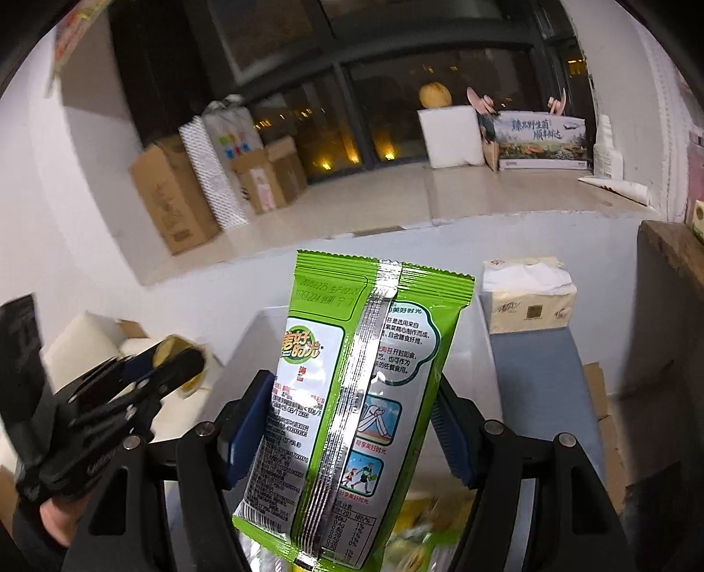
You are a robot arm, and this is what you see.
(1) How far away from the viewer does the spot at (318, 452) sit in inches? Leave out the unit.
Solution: 3.5
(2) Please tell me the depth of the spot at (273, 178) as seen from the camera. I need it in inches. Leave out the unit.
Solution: 29.0
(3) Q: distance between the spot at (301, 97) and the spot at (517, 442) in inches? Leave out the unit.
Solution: 41.9
